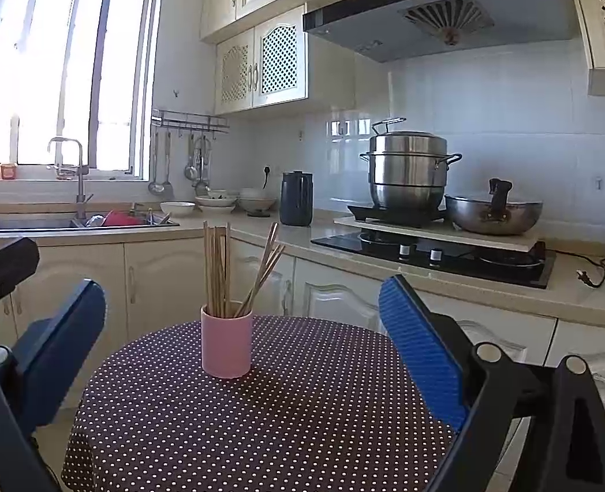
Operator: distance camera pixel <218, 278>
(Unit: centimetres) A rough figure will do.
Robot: 56cm
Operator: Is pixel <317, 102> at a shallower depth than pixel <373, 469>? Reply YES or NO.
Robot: NO
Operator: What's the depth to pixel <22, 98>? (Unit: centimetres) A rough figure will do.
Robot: 111cm
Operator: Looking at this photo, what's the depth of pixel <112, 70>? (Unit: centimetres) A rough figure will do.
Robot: 142cm
